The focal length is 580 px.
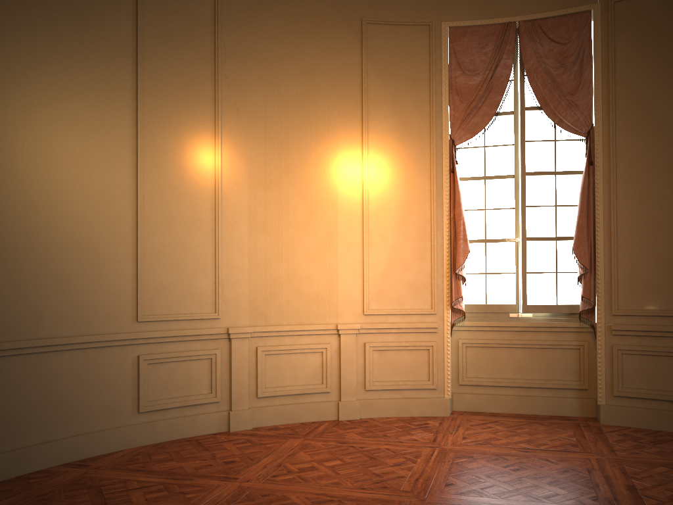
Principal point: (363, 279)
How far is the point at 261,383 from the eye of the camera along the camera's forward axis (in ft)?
16.9

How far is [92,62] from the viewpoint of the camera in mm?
4330

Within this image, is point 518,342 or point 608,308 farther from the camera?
point 518,342

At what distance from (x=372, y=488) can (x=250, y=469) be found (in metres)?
0.90

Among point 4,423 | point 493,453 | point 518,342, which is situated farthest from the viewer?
point 518,342

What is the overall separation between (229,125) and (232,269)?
1.25 metres

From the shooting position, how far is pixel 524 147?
553cm

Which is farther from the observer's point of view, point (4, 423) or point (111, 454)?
point (111, 454)

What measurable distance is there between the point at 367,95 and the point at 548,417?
3485mm

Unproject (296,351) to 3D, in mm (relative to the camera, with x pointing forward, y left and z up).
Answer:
(5308, 607, -656)

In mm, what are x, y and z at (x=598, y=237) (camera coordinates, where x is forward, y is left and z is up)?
(5213, -2102, 373)

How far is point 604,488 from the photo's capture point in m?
3.53

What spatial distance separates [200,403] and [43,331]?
1.38 metres

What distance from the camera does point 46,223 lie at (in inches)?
159

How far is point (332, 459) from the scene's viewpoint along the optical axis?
13.6ft

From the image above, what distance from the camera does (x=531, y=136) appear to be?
219 inches

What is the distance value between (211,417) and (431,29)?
4.11 m

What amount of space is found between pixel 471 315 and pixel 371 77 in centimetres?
249

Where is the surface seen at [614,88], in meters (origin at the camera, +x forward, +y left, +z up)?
(5.16, -2.22, 1.69)

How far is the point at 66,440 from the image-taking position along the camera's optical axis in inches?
162

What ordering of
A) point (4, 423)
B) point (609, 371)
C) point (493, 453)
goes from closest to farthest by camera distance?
1. point (4, 423)
2. point (493, 453)
3. point (609, 371)

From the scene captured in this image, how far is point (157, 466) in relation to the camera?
13.2ft
